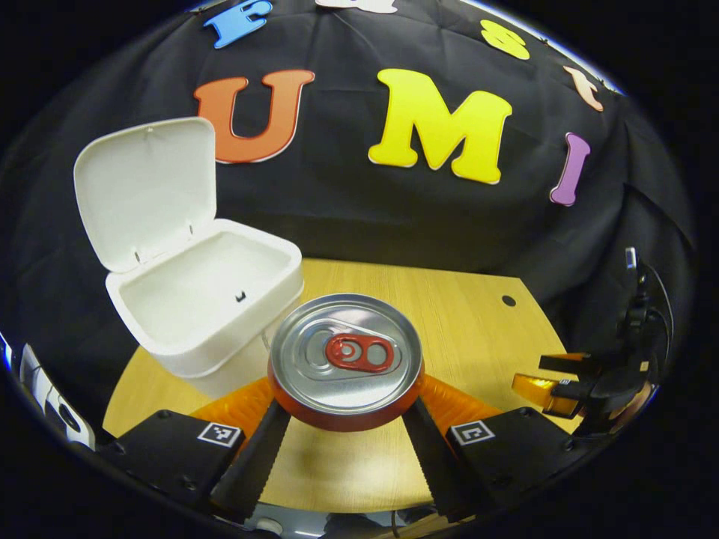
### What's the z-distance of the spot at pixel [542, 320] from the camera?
59.2 centimetres

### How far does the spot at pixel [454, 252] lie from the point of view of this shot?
65.9 centimetres

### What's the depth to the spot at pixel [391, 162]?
49.4 centimetres

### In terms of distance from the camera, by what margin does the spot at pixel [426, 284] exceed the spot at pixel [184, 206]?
40.0 centimetres

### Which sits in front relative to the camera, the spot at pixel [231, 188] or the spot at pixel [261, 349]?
the spot at pixel [261, 349]

